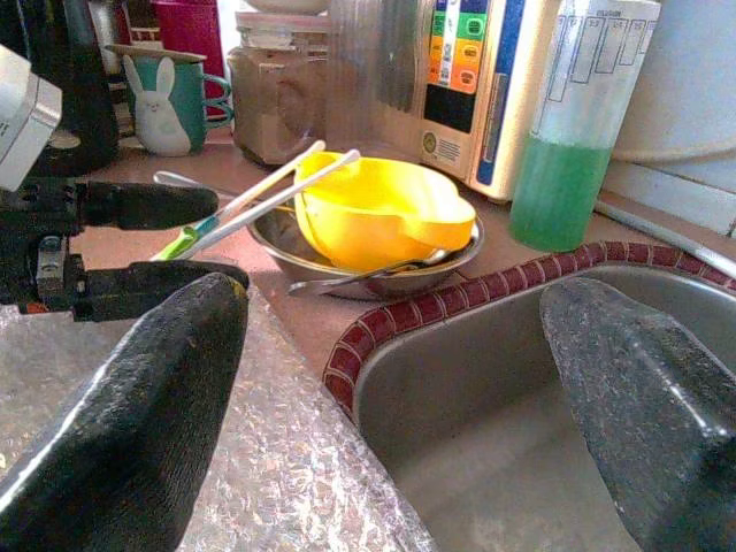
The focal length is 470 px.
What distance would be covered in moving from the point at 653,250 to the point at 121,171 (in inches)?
19.41

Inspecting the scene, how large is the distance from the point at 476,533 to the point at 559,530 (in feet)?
0.203

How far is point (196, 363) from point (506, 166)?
0.350m

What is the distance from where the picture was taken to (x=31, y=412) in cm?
17.7

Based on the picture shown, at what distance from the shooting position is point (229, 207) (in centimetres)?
29.2

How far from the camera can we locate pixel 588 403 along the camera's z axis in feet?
0.264

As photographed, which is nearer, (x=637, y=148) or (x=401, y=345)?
(x=401, y=345)

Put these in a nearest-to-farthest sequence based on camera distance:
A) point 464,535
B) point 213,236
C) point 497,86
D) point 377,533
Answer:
point 377,533, point 213,236, point 464,535, point 497,86

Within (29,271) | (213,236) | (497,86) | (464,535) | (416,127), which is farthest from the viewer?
(416,127)

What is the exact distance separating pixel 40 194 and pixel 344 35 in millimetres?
303

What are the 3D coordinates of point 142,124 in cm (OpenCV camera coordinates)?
(-23.6, -14.9, 47.9)

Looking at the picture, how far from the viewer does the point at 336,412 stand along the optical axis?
0.188 m

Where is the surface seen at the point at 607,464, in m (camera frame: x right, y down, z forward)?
(0.039, 0.032, 0.075)

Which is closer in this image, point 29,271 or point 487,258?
point 29,271

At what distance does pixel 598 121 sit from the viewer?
1.022 feet

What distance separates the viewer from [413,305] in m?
0.288

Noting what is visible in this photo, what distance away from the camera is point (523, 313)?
340mm

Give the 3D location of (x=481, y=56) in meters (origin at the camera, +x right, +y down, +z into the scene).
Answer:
(0.092, -0.171, 0.373)

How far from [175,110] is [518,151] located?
346 millimetres

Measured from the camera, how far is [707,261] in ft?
1.166

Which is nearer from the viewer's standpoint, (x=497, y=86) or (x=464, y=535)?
(x=464, y=535)

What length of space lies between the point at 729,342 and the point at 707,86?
22.2 cm

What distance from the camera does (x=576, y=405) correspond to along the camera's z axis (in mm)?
85
